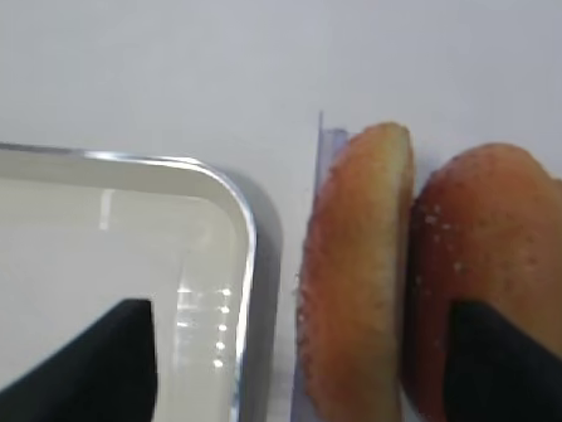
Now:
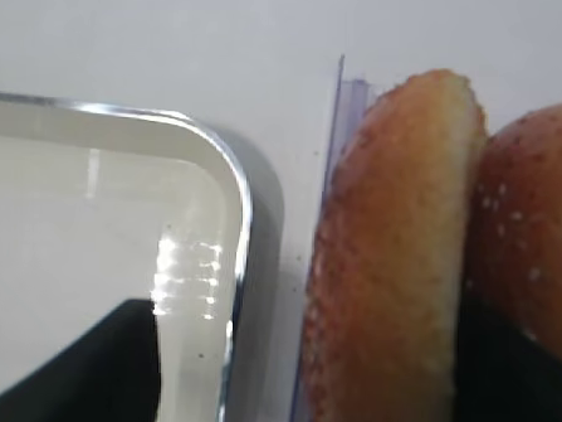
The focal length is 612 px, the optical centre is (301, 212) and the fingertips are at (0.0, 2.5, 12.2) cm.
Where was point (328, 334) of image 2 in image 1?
[311, 315]
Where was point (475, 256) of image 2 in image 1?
[420, 257]
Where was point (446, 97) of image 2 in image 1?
[388, 142]
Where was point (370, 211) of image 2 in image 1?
[334, 224]
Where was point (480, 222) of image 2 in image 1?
[423, 232]
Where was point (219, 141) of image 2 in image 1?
[227, 181]
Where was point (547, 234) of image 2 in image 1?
[465, 238]
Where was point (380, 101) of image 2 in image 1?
[344, 146]
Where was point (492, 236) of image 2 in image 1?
[431, 242]
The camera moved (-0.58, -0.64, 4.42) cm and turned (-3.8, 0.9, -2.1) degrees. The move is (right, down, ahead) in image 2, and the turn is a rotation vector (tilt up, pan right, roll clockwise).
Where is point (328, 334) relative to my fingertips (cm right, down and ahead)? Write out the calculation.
Match in image 1: (311, 315)
Lens distortion: small
Corrected for the turn = (311, 315) rotated by (3.8, -0.9, 2.1) degrees = (298, 274)
Parallax in y = 274 − 334 = -60 px
Pixels from centre = 274 − 212 = 62 px
Depth = (focal length × move down − pixels from centre × move ahead) ÷ parallax = (612 × (-0.64) − 62 × 4.42) ÷ (-60) = (-391.68 − 274.04) ÷ (-60) = -665.72 ÷ (-60) = 11.1 cm
Right of the camera = (x − centre x) × depth ÷ focal length = (328 − 301) × 11.1 ÷ 612 = 0.5 cm
Down from the camera = (y − centre y) × depth ÷ focal length = (334 − 212) × 11.1 ÷ 612 = 2.2 cm
From the fingertips = (right, down, depth) − fingertips = (0.5, 2.2, 11.1) − (0.0, 2.5, 12.2) = (0.5, -0.3, -1.1) cm
Would closing now pinch that exact spot? yes
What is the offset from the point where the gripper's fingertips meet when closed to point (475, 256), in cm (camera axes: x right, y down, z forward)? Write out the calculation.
Match in image 1: (420, 257)
Lens distortion: small
Corrected for the turn = (420, 257) rotated by (3.8, -0.9, 2.1) degrees = (409, 220)
Parallax in x = 409 − 475 = -66 px
Pixels from centre = 409 − 301 = 108 px
Depth = (focal length × move right − pixels from centre × move ahead) ÷ parallax = (612 × (-0.58) − 108 × 4.42) ÷ (-66) = (-354.96 − 477.36) ÷ (-66) = -832.32 ÷ (-66) = 12.6 cm
Right of the camera = (x − centre x) × depth ÷ focal length = (475 − 301) × 12.6 ÷ 612 = 3.6 cm
Down from the camera = (y − centre y) × depth ÷ focal length = (256 − 212) × 12.6 ÷ 612 = 0.9 cm
From the fingertips = (right, down, depth) − fingertips = (3.6, 0.9, 12.6) − (0.0, 2.5, 12.2) = (3.6, -1.6, 0.4) cm
Would closing now pinch that exact spot? maybe
